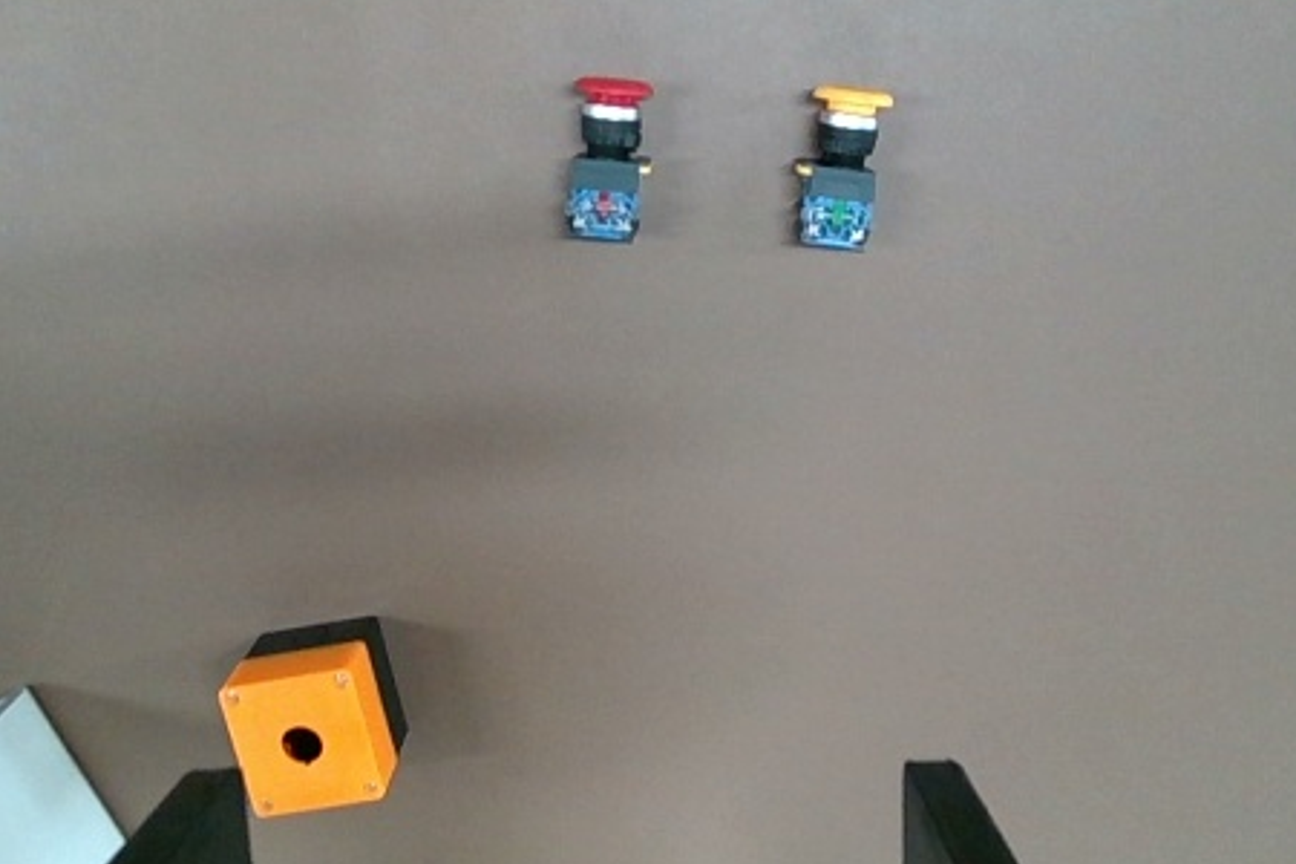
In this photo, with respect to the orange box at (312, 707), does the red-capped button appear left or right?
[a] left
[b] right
b
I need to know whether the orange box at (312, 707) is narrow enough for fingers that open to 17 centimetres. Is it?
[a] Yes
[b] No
a
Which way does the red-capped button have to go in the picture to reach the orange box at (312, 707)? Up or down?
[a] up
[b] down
b
